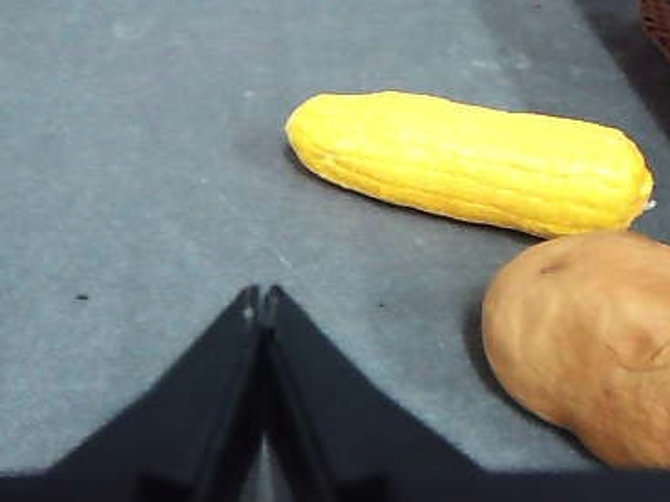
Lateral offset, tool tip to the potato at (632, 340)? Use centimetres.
Best guess: 9.5cm right.
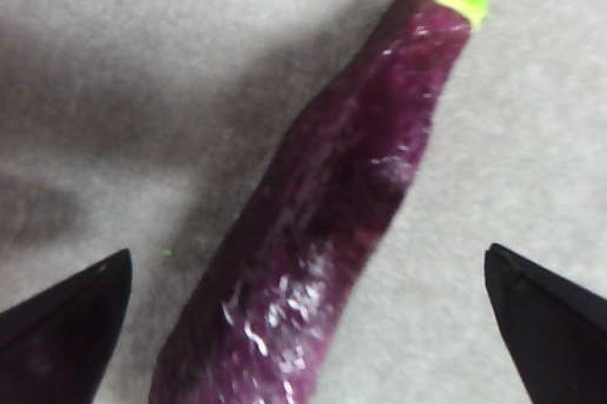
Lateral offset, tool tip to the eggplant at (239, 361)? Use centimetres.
Best guess: 1.7cm left.
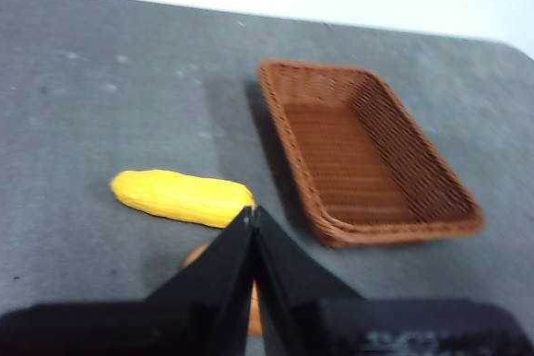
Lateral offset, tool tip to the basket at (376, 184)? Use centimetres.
Best guess: 15.3cm right.
